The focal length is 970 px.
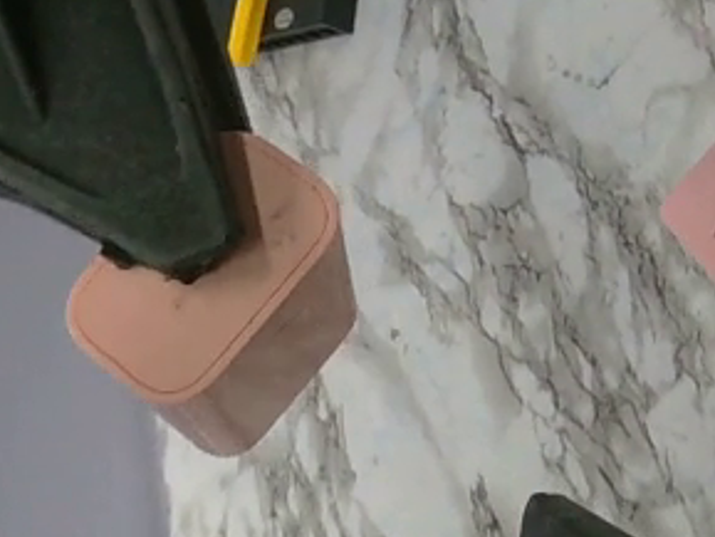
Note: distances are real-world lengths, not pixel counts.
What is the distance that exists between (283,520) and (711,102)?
0.362m

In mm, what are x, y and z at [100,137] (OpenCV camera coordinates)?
(-39, -19, 146)

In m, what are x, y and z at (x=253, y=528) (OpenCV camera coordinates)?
(-0.071, 0.178, 0.649)

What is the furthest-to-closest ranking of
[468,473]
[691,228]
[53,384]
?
1. [53,384]
2. [468,473]
3. [691,228]

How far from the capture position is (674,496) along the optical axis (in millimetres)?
415

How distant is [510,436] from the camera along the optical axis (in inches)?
19.21

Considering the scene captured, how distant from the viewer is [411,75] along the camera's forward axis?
0.582 meters

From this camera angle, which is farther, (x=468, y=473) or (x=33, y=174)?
(x=468, y=473)

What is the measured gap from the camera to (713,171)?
32.6 centimetres

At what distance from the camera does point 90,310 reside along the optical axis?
14.4 cm

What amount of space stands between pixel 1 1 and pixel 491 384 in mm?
389

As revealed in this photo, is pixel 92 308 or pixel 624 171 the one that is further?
pixel 624 171

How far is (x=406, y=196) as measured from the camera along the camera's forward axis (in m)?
0.572

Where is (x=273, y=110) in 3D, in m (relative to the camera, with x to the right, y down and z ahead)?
(-0.060, -0.108, 0.691)

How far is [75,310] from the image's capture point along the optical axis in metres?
0.145

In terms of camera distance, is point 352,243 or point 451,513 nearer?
point 451,513

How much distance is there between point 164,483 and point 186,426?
0.629m

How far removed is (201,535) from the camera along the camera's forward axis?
70.0 centimetres

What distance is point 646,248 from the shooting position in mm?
444

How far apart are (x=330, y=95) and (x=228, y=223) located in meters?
0.509

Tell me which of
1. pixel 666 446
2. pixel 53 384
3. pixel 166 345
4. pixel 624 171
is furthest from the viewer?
pixel 53 384

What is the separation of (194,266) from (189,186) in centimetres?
1.1

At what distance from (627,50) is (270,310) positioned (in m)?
0.368
